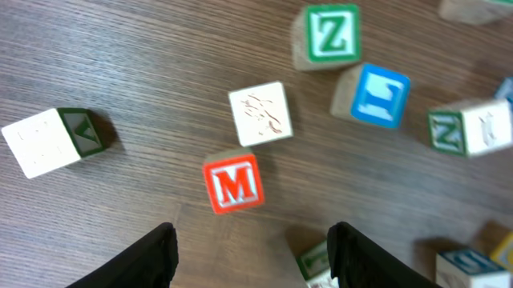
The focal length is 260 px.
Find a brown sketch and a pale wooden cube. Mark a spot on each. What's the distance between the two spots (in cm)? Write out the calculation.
Brown sketch: at (255, 105), depth ≈ 14.4 cm
Pale wooden cube: at (50, 139), depth ≈ 13.8 cm
Offset across the image ≈ 11.1 cm
Depth offset = 14.4 - 13.8 = 0.6 cm
Straight-line distance = sqrt(offset across the image^2 + depth offset^2) = sqrt(11.1^2 + 0.6^2) = 11.1 cm
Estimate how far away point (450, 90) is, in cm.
18.3
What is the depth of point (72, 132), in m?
0.141
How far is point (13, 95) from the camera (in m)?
0.161
